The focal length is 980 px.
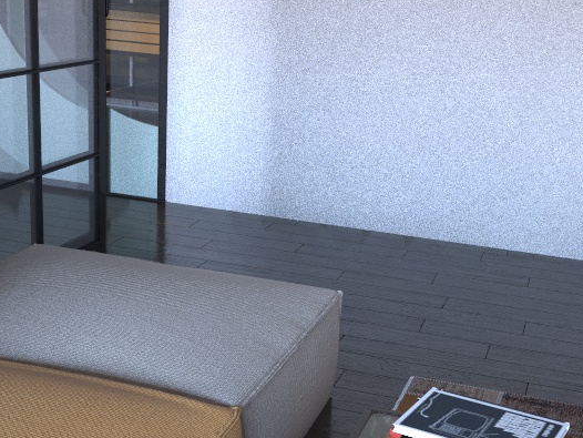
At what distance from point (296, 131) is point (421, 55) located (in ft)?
2.36

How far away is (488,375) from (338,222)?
1859mm

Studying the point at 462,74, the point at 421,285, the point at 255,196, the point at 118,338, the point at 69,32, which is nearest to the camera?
the point at 118,338

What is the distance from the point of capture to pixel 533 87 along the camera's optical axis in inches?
178

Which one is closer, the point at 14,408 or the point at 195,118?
the point at 14,408

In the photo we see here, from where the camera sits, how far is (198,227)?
15.6ft

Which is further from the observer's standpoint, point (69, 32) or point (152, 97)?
point (152, 97)

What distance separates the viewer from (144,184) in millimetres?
5268

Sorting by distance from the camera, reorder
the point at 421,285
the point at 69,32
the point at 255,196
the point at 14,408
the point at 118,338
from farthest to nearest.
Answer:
1. the point at 255,196
2. the point at 421,285
3. the point at 69,32
4. the point at 118,338
5. the point at 14,408

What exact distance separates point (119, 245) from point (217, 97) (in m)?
1.03

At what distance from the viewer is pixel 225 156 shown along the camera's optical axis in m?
5.07

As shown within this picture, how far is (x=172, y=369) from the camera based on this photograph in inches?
87.5

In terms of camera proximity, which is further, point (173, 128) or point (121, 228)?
point (173, 128)

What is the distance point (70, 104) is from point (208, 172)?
1.32 metres

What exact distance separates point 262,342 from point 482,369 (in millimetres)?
1118

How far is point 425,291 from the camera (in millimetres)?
4038

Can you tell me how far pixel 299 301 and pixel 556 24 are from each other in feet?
7.65

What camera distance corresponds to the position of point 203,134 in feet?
16.7

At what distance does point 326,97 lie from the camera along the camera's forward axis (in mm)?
4836

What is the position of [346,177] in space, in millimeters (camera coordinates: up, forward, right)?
(201, 4898, 273)

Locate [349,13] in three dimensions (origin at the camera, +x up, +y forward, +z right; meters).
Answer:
(0.96, 4.71, 0.28)

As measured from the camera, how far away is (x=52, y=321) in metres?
2.40

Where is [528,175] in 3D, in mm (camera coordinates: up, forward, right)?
(202, 4622, 1112)
